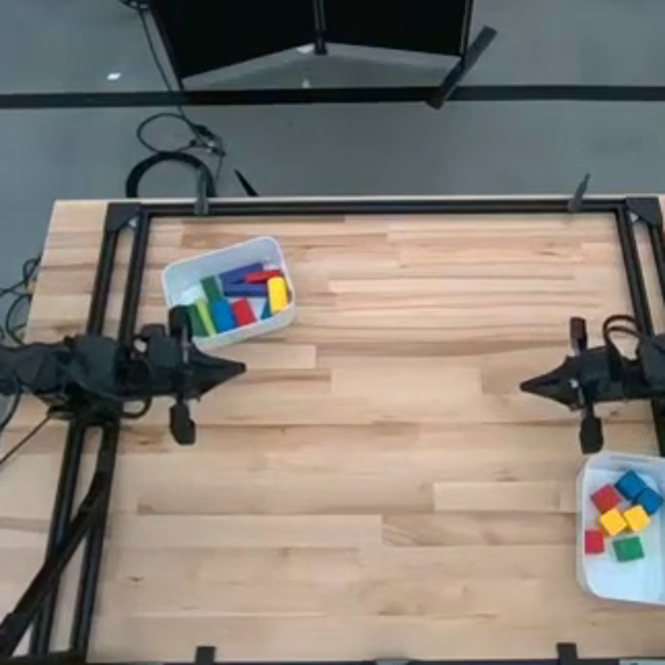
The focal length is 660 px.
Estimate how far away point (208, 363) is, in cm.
89.6
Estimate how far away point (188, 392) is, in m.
0.87
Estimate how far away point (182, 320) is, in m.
0.91
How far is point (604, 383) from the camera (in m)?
0.83
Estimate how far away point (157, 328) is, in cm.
84.1
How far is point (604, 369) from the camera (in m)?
0.83
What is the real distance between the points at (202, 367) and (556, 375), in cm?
49.1
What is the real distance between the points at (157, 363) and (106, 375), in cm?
6.3
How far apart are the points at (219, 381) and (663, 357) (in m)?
0.58
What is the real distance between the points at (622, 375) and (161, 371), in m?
0.60
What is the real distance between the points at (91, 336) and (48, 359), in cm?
10.4
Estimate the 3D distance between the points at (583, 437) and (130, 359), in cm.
60.7
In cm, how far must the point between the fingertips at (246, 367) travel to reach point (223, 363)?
3.2
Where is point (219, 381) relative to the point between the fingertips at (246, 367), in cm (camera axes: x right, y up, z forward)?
-3.6, -1.9, -0.6
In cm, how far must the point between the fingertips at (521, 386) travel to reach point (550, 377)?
4.3
